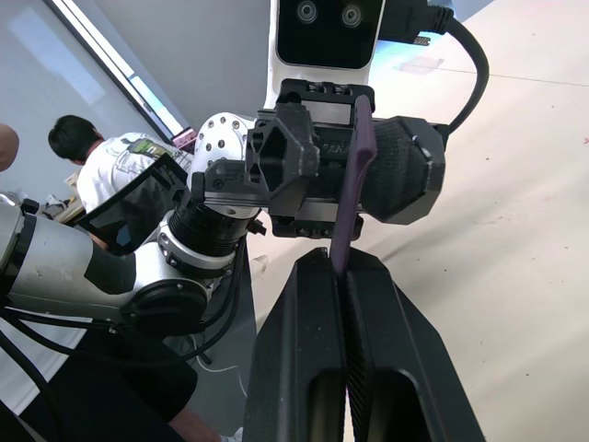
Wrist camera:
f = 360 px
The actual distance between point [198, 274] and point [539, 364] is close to 240 millimeters.
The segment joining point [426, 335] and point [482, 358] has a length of 182 millimeters.
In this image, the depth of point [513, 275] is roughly 240 millimeters.
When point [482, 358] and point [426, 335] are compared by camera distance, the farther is point [482, 358].
